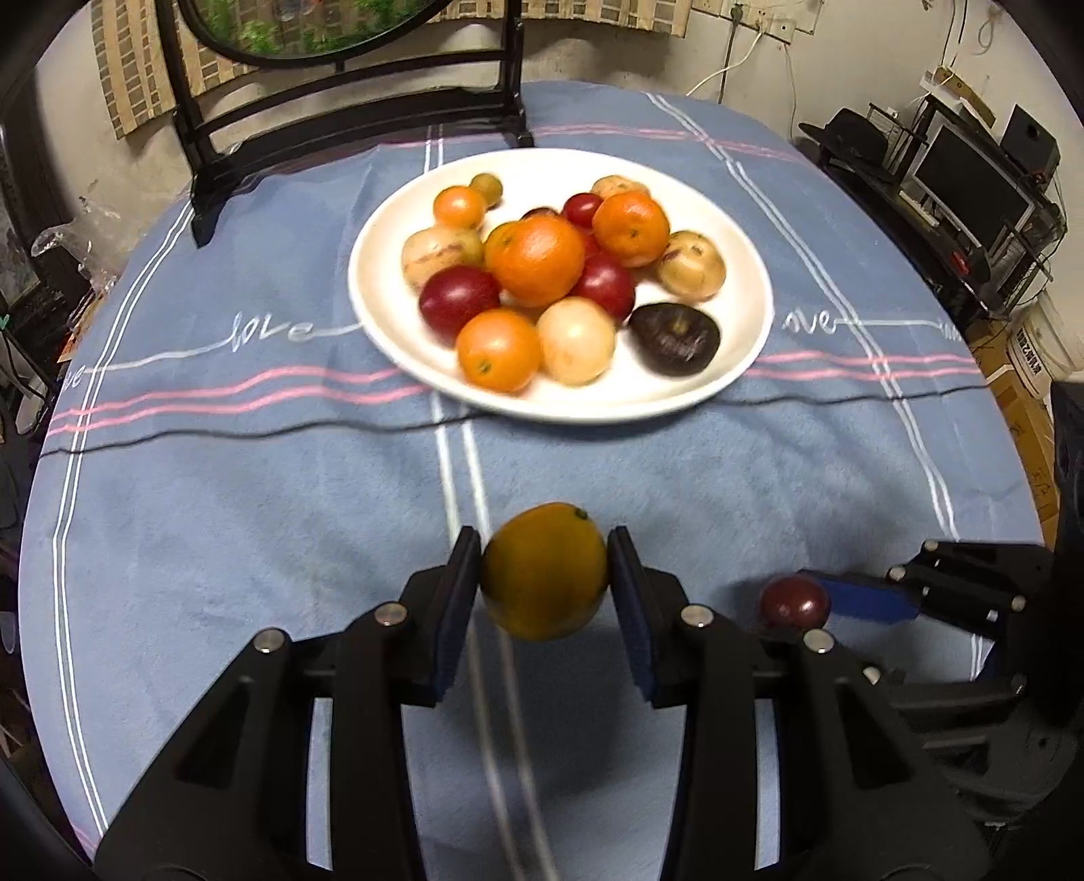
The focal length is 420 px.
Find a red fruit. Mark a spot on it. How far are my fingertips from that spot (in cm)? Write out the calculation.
Where the fingertips would meet: at (540, 538), depth ≈ 13.1 cm
Red fruit: at (457, 295), depth ≈ 18.4 cm
Ahead = object depth - fingertip depth = 18.4 - 13.1 = 5.3 cm
Right of the fingertips ≈ -3.9 cm
Down from the fingertips ≈ -9.7 cm
Straight-line distance = sqrt(ahead^2 + right^2 + down^2) = sqrt(5.3^2 + (-3.9)^2 + (-9.7)^2) = 11.7 cm
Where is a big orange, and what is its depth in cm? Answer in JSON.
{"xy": [536, 255], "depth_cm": 17.6}
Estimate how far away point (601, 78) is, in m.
0.779
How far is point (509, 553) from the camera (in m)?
0.107
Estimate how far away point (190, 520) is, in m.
0.156
